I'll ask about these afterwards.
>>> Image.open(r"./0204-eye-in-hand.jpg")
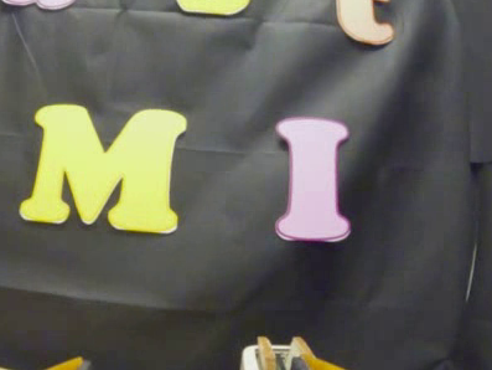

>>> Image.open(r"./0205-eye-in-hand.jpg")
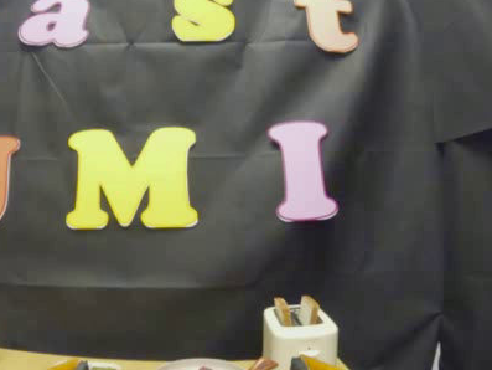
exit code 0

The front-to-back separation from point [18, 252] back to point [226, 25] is 27.1 cm.
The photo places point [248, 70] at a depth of 117.3 cm.
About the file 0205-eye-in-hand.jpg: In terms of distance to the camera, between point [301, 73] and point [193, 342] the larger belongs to point [301, 73].
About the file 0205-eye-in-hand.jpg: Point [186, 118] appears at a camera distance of 111.9 cm.
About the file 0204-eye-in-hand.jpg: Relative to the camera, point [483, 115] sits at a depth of 92.3 cm.
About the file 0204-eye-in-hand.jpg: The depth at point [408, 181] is 93.9 cm.
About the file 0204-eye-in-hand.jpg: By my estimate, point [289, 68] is 94.9 cm from the camera.
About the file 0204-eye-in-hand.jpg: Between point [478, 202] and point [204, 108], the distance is 76.1 cm.
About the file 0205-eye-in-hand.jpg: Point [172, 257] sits 101.5 cm from the camera.
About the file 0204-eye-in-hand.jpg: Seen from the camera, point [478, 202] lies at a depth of 92.1 cm.
